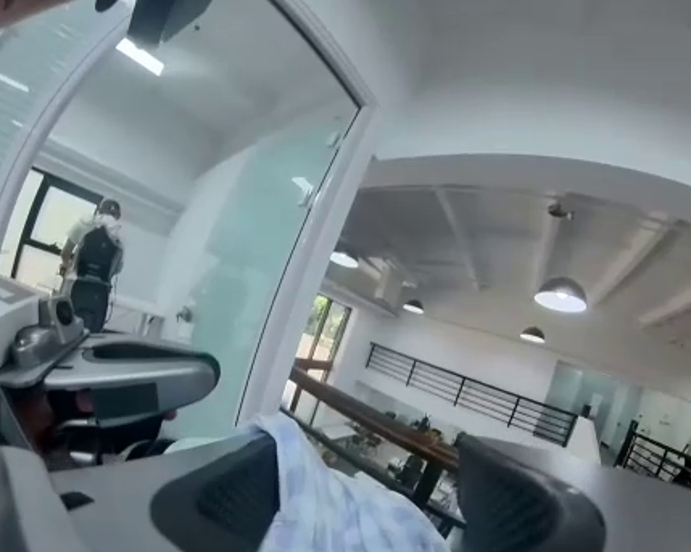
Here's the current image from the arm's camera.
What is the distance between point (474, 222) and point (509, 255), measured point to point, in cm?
approximately 103.9 centimeters
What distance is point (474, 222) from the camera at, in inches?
approximately 137.8 inches
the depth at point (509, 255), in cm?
approximately 377.4 centimeters
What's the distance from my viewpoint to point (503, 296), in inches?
approximately 199.9 inches
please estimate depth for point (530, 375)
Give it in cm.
approximately 429.2 centimeters
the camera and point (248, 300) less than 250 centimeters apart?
yep
